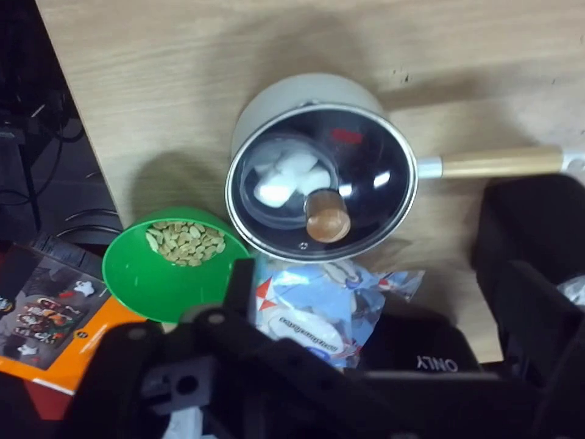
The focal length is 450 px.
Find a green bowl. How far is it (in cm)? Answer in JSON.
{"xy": [158, 287], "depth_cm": 49.5}
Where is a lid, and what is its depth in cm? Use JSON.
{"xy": [323, 175], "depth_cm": 39.6}
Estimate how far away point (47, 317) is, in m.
0.776
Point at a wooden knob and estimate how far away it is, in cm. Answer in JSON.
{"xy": [328, 224], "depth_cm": 34.5}
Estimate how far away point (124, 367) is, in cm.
9.5
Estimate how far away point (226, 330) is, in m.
0.110
